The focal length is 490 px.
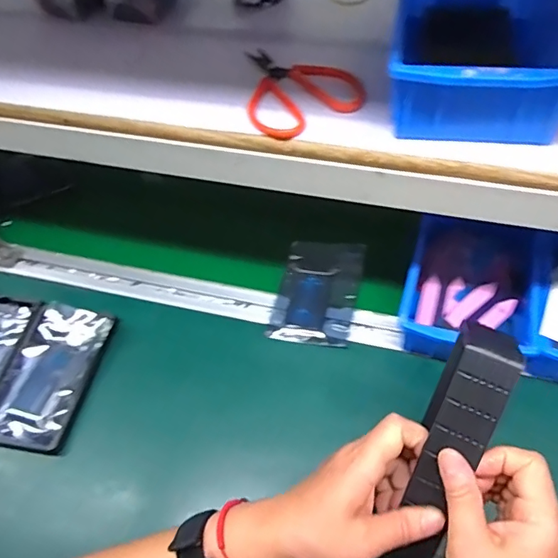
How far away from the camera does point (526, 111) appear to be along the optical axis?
13.36 inches

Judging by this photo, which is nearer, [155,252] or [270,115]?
[270,115]

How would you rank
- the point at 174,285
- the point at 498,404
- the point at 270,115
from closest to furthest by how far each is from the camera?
the point at 498,404, the point at 270,115, the point at 174,285

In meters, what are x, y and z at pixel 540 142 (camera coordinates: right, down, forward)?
(0.195, -0.102, 0.356)

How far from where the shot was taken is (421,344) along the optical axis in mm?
515

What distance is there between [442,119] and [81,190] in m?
0.584

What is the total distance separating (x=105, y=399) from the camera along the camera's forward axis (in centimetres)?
52.9

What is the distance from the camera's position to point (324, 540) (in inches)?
12.00

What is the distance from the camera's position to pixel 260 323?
1.814 ft

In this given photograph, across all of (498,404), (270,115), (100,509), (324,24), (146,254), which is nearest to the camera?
(498,404)

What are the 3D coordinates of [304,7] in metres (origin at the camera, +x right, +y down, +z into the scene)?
(0.028, -0.284, 0.523)

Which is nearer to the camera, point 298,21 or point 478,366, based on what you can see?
point 478,366

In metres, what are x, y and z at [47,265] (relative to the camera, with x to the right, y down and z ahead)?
(-0.294, -0.017, 0.653)

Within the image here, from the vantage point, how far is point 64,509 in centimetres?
47.9

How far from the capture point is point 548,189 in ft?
1.155

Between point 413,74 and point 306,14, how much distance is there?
0.243m

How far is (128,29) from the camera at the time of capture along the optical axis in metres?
0.543

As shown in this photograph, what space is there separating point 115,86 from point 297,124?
279mm

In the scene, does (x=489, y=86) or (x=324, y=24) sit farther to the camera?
(x=324, y=24)

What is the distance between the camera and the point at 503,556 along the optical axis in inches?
10.72

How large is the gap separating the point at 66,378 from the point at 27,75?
0.340 metres

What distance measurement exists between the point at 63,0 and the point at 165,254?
435 millimetres

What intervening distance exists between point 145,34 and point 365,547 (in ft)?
1.737
